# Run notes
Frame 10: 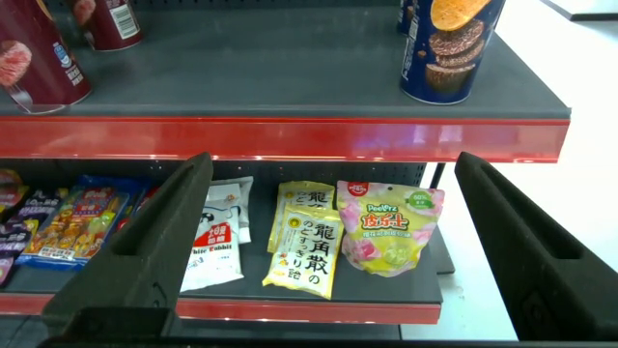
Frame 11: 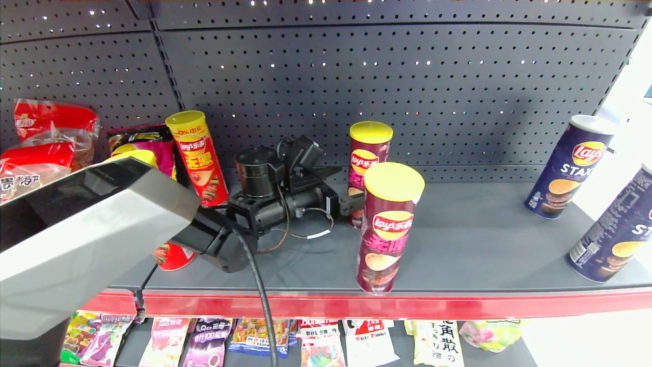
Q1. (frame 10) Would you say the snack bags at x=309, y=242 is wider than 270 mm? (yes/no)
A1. No.

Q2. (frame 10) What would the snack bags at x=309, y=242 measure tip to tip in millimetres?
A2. Around 182 mm long.

